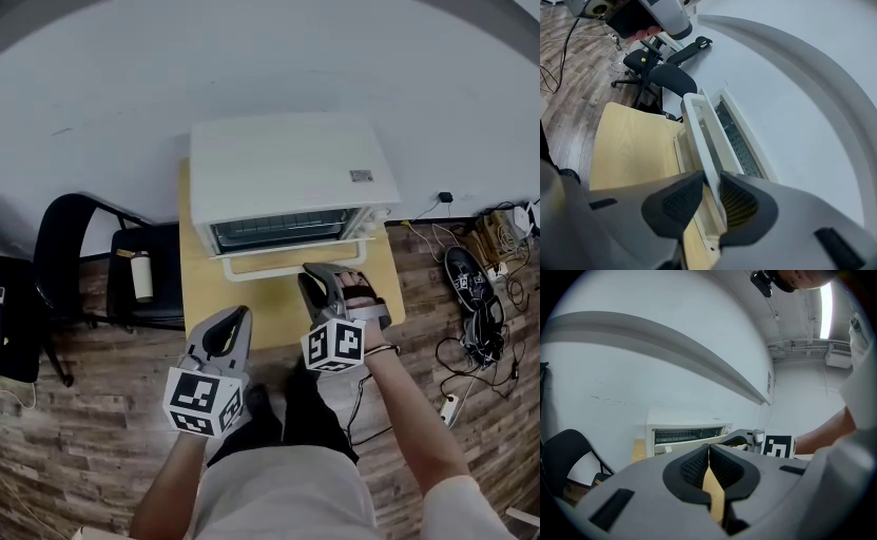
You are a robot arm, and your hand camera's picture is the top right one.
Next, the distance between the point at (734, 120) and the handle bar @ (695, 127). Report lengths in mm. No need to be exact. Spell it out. One hundred nineteen millimetres.
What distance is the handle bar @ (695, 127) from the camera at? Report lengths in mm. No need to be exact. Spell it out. One hundred thirty-seven millimetres.
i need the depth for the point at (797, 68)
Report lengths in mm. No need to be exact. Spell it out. Four hundred three millimetres.
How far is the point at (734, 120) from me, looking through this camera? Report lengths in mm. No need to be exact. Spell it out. Two hundred twenty-five millimetres.
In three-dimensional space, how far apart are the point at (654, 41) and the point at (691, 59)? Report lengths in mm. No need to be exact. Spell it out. Six hundred thirty-three millimetres.
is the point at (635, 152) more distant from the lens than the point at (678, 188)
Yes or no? Yes.
